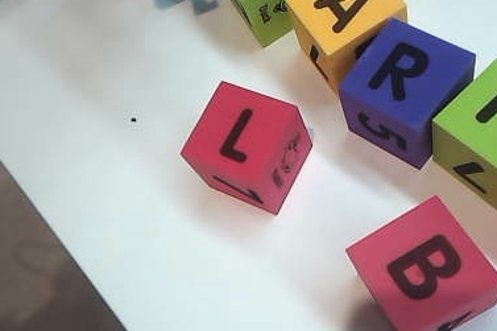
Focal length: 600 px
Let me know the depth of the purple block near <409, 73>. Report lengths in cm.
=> Depth: 31.1 cm.
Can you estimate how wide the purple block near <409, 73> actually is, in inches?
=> About 2.0 in across.
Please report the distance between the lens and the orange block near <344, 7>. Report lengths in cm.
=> 33.7 cm from the camera.
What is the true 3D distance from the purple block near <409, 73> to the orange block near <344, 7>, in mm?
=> Estimated: 58 mm.
